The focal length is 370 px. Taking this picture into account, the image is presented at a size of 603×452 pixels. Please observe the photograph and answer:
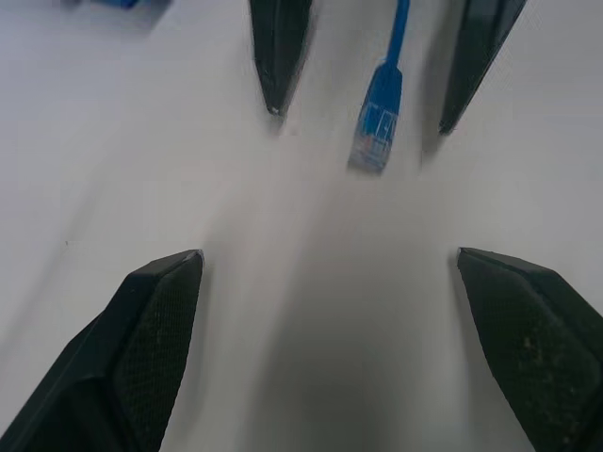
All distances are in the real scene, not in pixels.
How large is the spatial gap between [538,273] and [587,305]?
0.010m

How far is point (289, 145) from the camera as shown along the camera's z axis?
0.133m

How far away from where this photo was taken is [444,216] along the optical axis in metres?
0.116

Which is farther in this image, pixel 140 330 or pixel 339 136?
pixel 339 136

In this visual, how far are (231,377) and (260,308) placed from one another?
0.068ft

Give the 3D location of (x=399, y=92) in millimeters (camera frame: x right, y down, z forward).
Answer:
(32, -45, 123)

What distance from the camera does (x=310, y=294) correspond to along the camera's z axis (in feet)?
0.362

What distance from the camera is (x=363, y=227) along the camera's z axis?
11.7cm

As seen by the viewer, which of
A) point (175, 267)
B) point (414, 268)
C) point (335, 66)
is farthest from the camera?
point (335, 66)

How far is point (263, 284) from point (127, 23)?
0.150 metres

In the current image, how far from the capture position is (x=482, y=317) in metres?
0.088

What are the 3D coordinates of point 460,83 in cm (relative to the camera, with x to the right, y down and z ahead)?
(4.3, -4.0, 10.1)

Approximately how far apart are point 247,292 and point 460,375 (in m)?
0.064

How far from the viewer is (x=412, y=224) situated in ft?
0.380

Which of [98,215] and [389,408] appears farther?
[98,215]

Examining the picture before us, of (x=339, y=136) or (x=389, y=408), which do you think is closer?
(x=389, y=408)

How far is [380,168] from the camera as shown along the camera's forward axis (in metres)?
0.124

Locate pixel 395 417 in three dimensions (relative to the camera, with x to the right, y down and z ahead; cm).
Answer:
(2.5, 5.0, 9.7)

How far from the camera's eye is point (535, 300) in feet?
0.221

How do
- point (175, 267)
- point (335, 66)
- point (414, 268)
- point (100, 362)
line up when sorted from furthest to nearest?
1. point (335, 66)
2. point (414, 268)
3. point (175, 267)
4. point (100, 362)

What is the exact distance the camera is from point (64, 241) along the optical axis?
0.133 m

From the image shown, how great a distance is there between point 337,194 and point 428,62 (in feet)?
0.204
